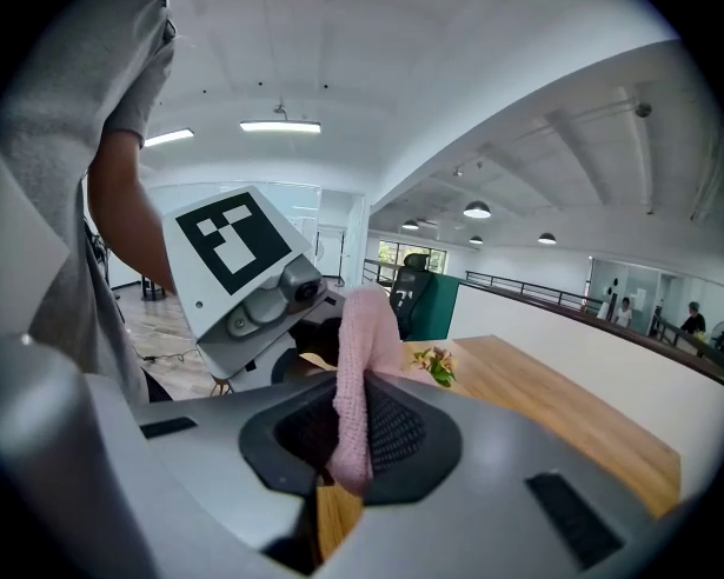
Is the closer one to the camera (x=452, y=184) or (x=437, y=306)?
(x=437, y=306)

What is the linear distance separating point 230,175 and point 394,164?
3.28 meters

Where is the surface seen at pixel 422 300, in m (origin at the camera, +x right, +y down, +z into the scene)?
(0.549, 0.104, 1.579)

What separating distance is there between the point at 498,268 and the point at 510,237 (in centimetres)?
115.0

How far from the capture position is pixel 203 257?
0.07 meters

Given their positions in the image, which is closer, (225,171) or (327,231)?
(225,171)

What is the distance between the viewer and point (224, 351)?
88mm

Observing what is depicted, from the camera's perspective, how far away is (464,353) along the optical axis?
629 mm

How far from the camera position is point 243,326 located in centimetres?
9.5

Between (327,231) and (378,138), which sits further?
(327,231)

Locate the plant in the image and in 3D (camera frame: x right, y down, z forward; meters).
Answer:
[431, 364], at (0.149, 0.162, 0.355)

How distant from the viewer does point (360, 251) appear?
3.77 metres

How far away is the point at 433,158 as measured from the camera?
58.54 inches

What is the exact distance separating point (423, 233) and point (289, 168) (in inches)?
176.95

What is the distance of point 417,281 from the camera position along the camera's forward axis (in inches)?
62.79

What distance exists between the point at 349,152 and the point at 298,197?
4.620ft

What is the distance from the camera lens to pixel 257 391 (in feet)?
0.23

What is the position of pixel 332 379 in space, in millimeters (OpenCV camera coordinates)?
(-16, 49, 91)
